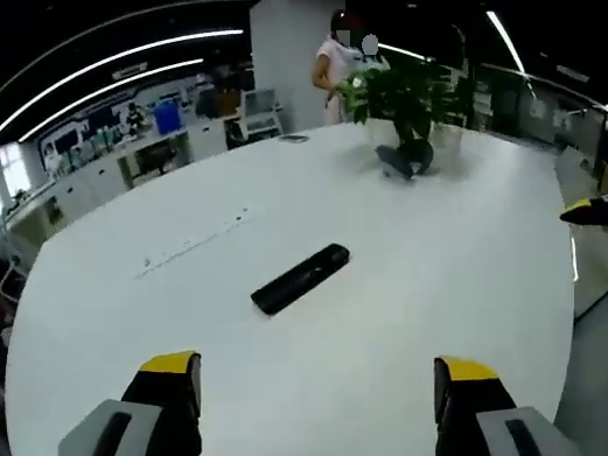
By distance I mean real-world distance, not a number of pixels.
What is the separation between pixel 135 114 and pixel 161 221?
4.45 m

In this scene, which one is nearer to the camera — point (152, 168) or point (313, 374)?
point (313, 374)

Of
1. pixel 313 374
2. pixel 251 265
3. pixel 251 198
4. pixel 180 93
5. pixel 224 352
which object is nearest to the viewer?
pixel 313 374

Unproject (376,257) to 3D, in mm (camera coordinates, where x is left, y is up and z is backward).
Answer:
(-107, -43, -353)

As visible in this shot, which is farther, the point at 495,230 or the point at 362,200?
the point at 362,200

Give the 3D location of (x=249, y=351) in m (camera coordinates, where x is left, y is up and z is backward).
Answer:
(0.062, -0.135, -0.242)

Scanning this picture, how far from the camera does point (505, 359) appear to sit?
6.92 inches

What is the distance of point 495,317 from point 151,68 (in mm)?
5142

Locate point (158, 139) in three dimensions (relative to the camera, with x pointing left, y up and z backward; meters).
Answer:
(1.474, 0.887, -2.050)

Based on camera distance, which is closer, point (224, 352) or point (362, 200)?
point (224, 352)

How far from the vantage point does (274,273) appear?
345mm

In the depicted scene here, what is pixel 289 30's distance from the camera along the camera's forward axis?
2.25m

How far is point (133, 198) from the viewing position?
68.3 cm

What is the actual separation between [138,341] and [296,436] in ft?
0.77

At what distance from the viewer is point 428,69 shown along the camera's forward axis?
535mm

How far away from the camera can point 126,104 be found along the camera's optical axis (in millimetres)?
3196

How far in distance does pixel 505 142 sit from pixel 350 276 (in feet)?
4.57

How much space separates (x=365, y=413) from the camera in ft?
0.57

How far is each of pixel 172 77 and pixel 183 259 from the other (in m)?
4.60

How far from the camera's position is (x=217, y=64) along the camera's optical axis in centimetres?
349.6

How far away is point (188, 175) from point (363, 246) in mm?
664

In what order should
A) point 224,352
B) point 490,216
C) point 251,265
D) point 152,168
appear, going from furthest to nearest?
point 152,168, point 490,216, point 251,265, point 224,352

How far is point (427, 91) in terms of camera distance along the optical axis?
1.707 feet
